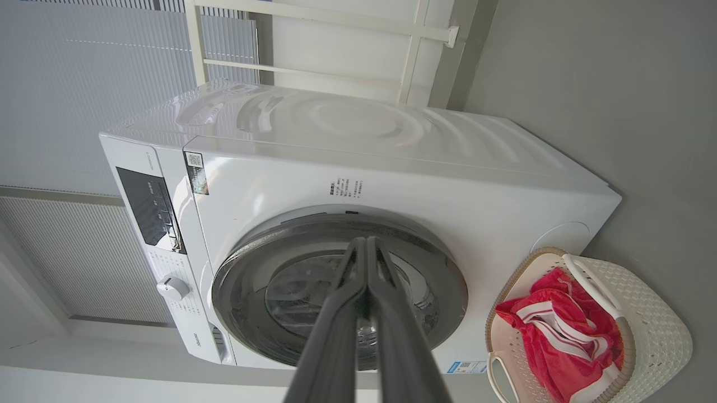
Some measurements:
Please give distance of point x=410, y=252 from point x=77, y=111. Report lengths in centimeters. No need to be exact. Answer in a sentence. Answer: A straight line from point x=410, y=252 to point x=77, y=111 would be 152 cm long.
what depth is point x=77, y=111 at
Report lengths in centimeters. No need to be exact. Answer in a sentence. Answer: Point x=77, y=111 is at a depth of 111 cm.
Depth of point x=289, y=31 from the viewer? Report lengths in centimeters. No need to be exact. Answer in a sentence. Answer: From where the picture was taken, point x=289, y=31 is about 115 cm away.
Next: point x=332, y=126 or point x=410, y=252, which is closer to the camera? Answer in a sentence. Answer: In the depth comparison of point x=332, y=126 and point x=410, y=252, the closer one is point x=410, y=252.
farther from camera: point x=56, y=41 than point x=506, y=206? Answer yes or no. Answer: yes
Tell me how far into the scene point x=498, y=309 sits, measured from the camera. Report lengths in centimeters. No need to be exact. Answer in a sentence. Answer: The depth of point x=498, y=309 is 56 cm.
